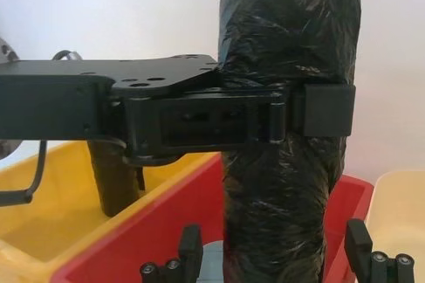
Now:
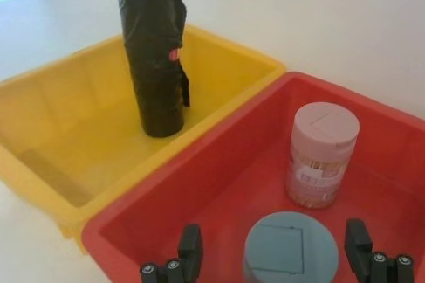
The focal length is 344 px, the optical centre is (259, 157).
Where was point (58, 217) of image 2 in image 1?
[29, 274]
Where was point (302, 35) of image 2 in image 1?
hidden
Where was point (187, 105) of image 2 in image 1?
[142, 188]
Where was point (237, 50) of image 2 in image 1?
hidden
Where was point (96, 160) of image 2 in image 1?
[59, 241]
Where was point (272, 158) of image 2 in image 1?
[219, 222]
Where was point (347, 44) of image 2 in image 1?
hidden
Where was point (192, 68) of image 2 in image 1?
hidden
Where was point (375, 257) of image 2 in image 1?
on the gripper
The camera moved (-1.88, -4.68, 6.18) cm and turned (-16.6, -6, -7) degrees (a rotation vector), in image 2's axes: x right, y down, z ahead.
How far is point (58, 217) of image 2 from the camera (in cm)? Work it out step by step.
In image 1: (29, 274)
Lens distortion: small
With the camera's turn undone = (29, 274) rotated by (16.6, 6, 7) degrees = (81, 143)
Shift in y = 143 - 217 = -74 px
Pixels from centre = 143 - 157 = -14 px
Depth = (focal length × move down - pixels from centre × move ahead) / shift = (344 × (-4.68) - (-14) × 6.18) / (-74) = (-1609.92 - (-86.52)) / (-74) = -1523.4 / (-74) = 20.6 cm
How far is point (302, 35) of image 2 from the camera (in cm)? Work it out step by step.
In image 1: hidden, so can't triangulate
Depth by eye ≈ 41.6 cm
